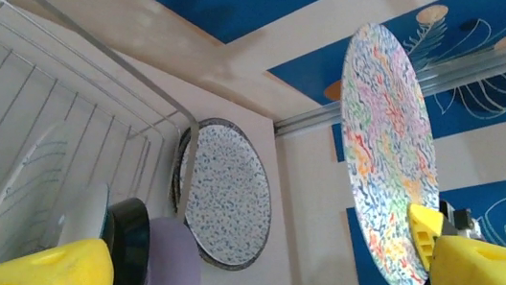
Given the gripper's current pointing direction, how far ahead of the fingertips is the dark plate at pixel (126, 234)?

about 17.2 cm

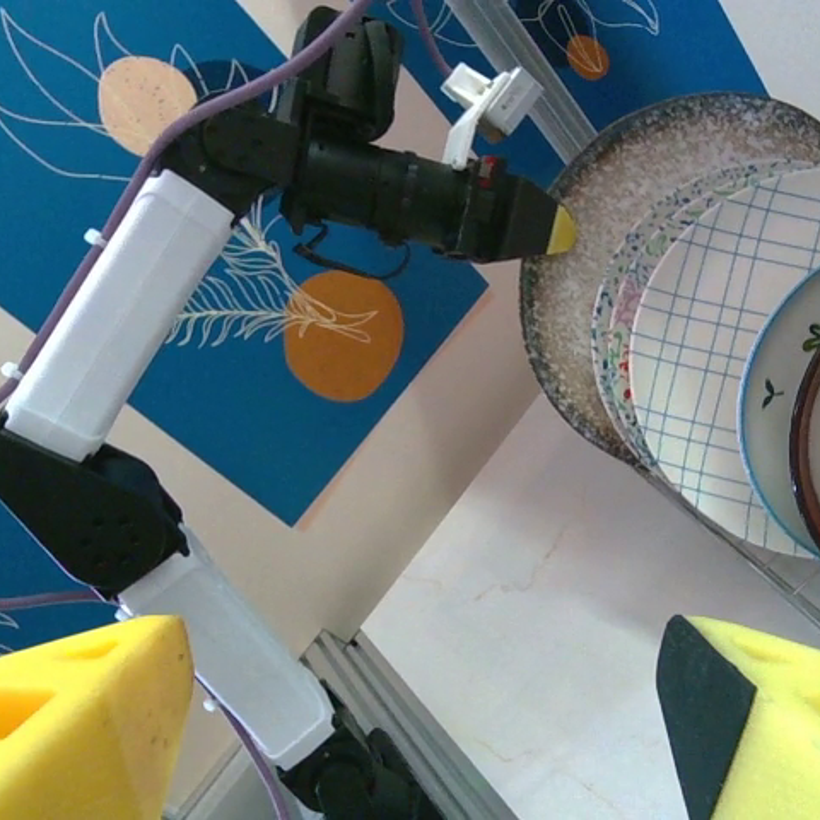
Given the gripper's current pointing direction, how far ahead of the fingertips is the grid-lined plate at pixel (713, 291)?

about 36.5 cm

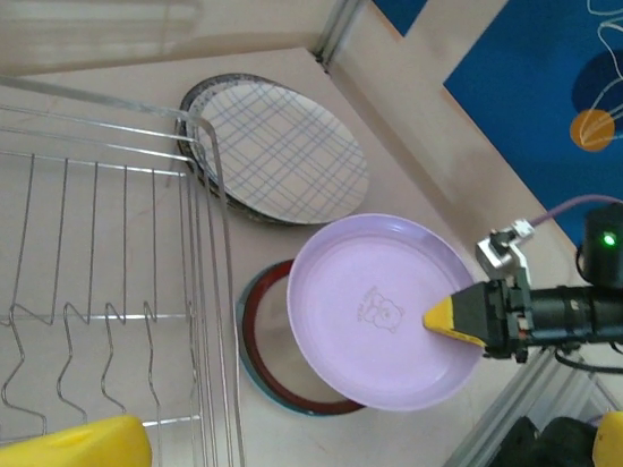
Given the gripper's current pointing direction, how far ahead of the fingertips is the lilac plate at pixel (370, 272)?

about 33.8 cm

